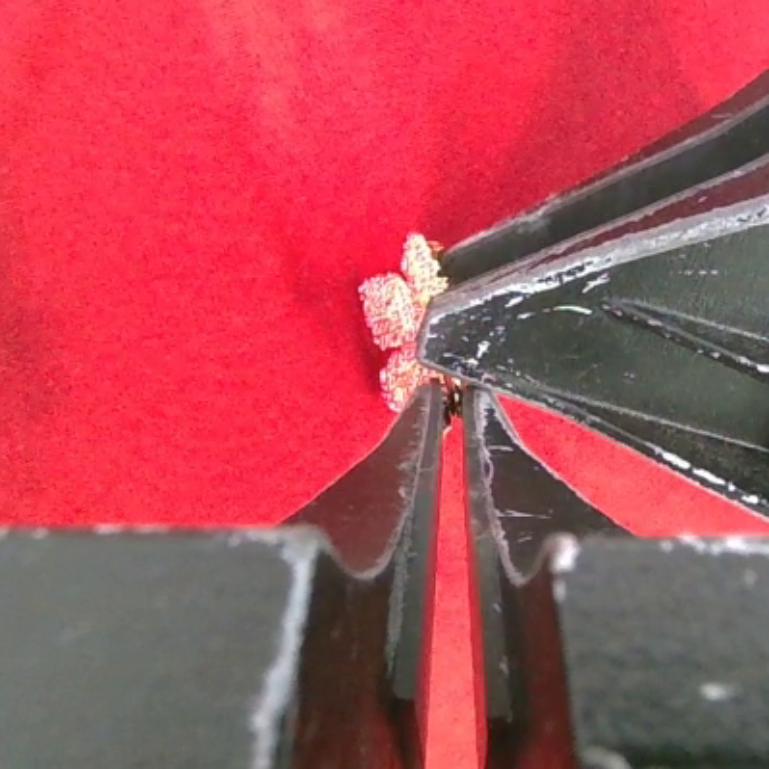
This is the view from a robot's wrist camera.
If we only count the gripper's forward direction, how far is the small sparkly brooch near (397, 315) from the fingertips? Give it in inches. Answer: Approximately 0.9 inches.
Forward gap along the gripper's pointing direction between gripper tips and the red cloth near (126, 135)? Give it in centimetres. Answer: 4.7 centimetres from the fingertips.
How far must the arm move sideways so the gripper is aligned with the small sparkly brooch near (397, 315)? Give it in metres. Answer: About 0.011 metres left, I think.
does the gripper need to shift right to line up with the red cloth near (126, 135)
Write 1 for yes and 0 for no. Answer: 0
